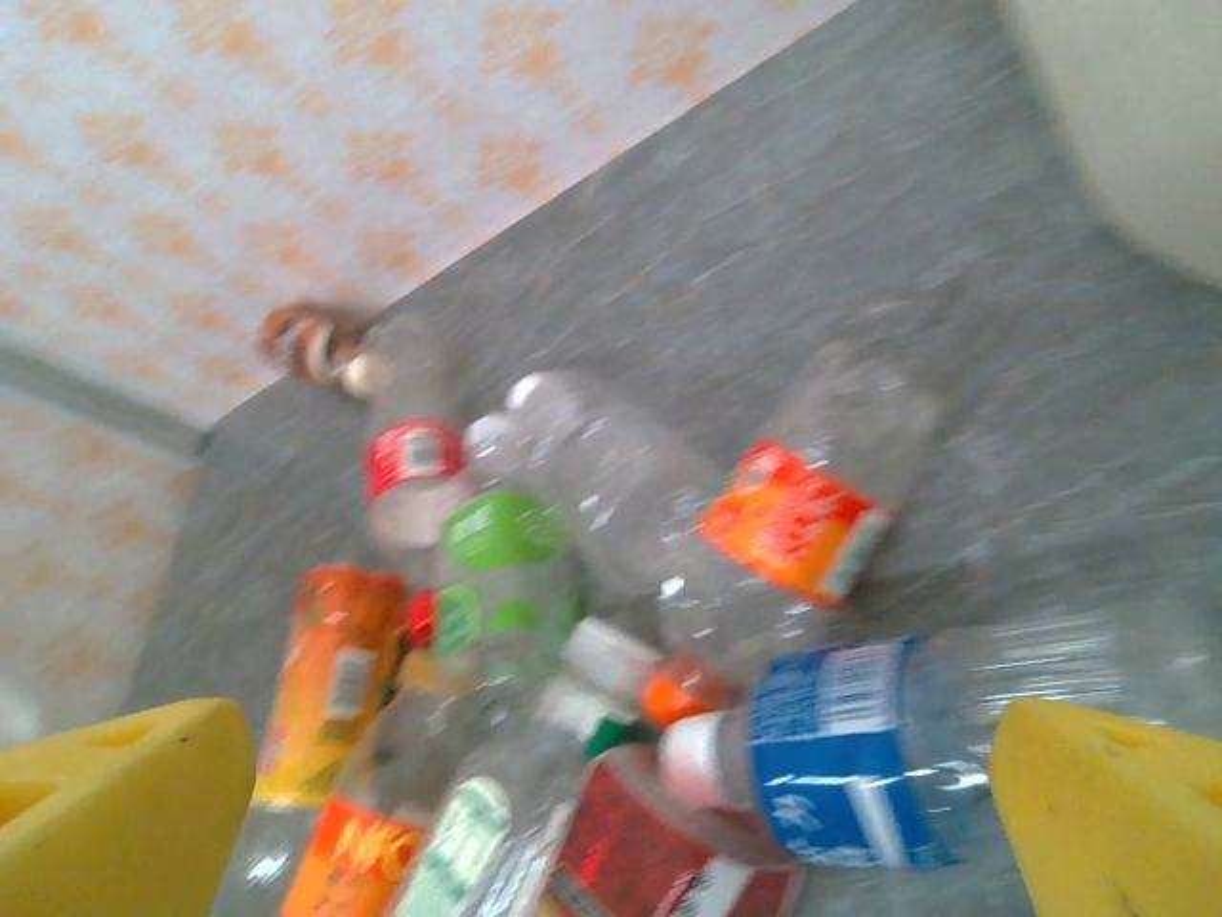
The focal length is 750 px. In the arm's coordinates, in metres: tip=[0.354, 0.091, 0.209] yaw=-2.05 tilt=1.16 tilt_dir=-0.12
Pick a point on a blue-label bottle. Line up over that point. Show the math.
Blue-label bottle: pixel (860, 755)
Going straight down, the gripper lands at: (983, 832)
Offset right in the picture ~ -0.021 m
Offset up in the picture ~ 0.018 m
Picture right, in the arm's axes = (cos(yaw), sin(yaw)) = (cos(-2.05), sin(-2.05)) = (-0.461, -0.887)
Picture up, in the arm's axes = (-sin(yaw), cos(yaw)) = (0.887, -0.461)
Move = offset right * picture right + offset up * picture up = -0.021 * (-0.461, -0.887) + 0.018 * (0.887, -0.461) = (0.026, 0.010) m
New position = tip + move = (0.354, 0.091) + (0.026, 0.010) = (0.380, 0.101) m
Length of the move = sqrt(0.026**2 + 0.010**2) = 0.028 m
Lined up to begin with (within 0.02 m)? 0.028 >= 0.02, so no
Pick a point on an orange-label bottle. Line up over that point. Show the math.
Orange-label bottle: pixel (800, 516)
Going straight down, the gripper lands at: (983, 832)
Offset right in the picture ~ -0.032 m
Offset up in the picture ~ 0.098 m
Picture right, in the arm's axes = (cos(yaw), sin(yaw)) = (cos(-2.05), sin(-2.05)) = (-0.461, -0.887)
Picture up, in the arm's axes = (-sin(yaw), cos(yaw)) = (0.887, -0.461)
Move = offset right * picture right + offset up * picture up = -0.032 * (-0.461, -0.887) + 0.098 * (0.887, -0.461) = (0.102, -0.017) m
New position = tip + move = (0.354, 0.091) + (0.102, -0.017) = (0.456, 0.074) m
Length of the move = sqrt(0.102**2 + (-0.017)**2) = 0.103 m
Lined up to begin with (within 0.02 m)? 0.103 >= 0.02, so no
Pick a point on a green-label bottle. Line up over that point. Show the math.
Green-label bottle: pixel (501, 545)
Going straight down, the gripper lands at: (983, 832)
Offset right in the picture ~ -0.177 m
Offset up in the picture ~ 0.130 m
Picture right, in the arm's axes = (cos(yaw), sin(yaw)) = (cos(-2.05), sin(-2.05)) = (-0.461, -0.887)
Picture up, in the arm's axes = (-sin(yaw), cos(yaw)) = (0.887, -0.461)
Move = offset right * picture right + offset up * picture up = -0.177 * (-0.461, -0.887) + 0.130 * (0.887, -0.461) = (0.197, 0.097) m
New position = tip + move = (0.354, 0.091) + (0.197, 0.097) = (0.551, 0.188) m
Length of the move = sqrt(0.197**2 + 0.097**2) = 0.220 m
Lined up to begin with (within 0.02 m)? 0.220 >= 0.02, so no
